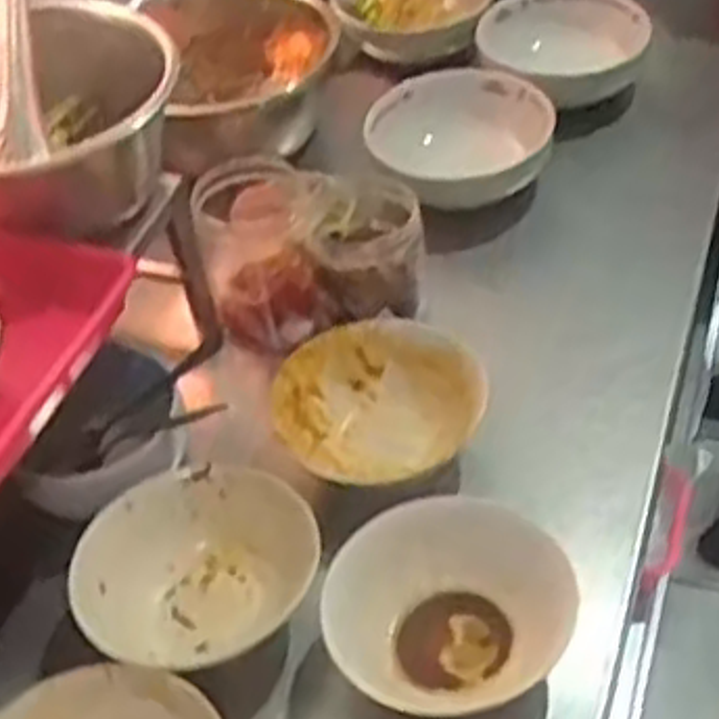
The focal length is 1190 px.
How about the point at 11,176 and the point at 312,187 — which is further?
the point at 312,187

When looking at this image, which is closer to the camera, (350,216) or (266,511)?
(266,511)

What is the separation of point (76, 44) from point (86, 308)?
0.22 meters

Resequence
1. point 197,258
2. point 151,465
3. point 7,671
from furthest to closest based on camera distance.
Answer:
point 197,258, point 151,465, point 7,671

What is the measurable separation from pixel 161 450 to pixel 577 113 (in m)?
0.54

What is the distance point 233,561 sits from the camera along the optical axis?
0.84m

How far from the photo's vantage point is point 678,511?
1.18 metres

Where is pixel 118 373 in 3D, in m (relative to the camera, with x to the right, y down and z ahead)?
(-0.181, 0.011, 0.924)

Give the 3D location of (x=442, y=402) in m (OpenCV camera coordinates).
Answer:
(0.064, 0.033, 0.914)

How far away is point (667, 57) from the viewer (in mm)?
1222

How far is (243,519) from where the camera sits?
841mm

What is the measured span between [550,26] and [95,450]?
666 mm

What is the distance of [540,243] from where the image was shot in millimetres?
1204

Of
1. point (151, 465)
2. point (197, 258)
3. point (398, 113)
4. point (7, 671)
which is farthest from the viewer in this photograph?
point (398, 113)

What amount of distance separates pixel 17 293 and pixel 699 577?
1288mm

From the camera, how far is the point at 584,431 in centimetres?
87.8

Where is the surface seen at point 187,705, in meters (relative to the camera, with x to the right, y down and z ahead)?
(-0.102, 0.206, 0.716)

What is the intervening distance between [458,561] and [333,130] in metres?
0.68

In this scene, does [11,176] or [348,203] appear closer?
[11,176]

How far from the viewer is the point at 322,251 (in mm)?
924

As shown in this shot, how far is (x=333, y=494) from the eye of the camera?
0.83 m

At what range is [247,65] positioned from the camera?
125.1 cm

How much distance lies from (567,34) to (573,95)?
0.10 m
